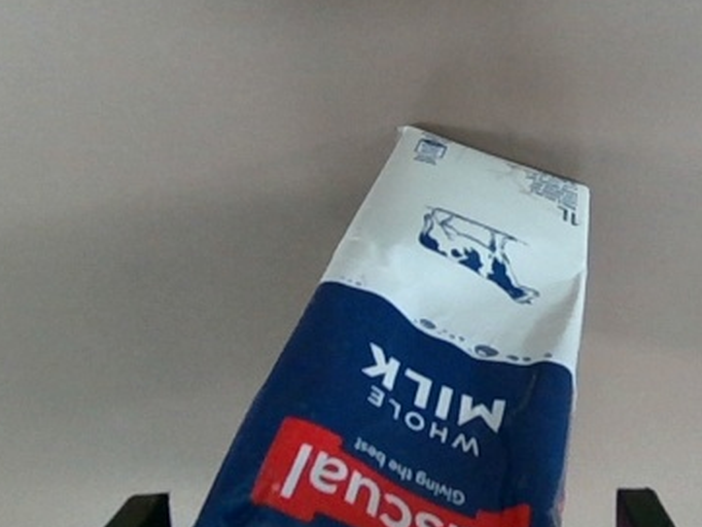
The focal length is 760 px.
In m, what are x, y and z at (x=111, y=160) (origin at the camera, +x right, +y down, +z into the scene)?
(-0.097, -0.042, 0.319)

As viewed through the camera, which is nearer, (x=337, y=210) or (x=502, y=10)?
(x=502, y=10)

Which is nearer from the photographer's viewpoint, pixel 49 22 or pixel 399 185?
pixel 399 185

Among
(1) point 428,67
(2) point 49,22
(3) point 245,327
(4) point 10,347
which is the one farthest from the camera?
(4) point 10,347

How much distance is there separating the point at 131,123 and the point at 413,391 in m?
0.189

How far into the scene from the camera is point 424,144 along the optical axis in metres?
0.272

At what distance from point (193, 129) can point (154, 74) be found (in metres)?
0.025

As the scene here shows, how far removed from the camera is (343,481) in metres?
0.151

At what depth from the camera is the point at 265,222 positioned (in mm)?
316

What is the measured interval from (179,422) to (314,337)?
223 millimetres

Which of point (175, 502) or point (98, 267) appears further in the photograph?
point (175, 502)

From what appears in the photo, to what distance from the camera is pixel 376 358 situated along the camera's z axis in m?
0.179

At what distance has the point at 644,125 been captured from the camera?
0.259 meters

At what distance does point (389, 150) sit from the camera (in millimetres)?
288

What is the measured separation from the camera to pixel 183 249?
332 millimetres

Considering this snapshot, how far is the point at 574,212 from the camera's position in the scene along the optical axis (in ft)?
0.837

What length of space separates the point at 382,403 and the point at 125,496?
0.967ft

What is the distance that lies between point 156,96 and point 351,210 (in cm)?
8.7

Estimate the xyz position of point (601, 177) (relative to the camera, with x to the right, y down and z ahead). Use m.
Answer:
(0.094, -0.032, 0.273)

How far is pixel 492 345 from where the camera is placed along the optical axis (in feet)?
0.633

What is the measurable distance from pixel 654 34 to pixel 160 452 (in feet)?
0.999

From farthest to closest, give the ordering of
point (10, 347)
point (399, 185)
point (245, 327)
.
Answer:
1. point (10, 347)
2. point (245, 327)
3. point (399, 185)

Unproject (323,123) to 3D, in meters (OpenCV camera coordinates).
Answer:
(-0.010, -0.054, 0.289)
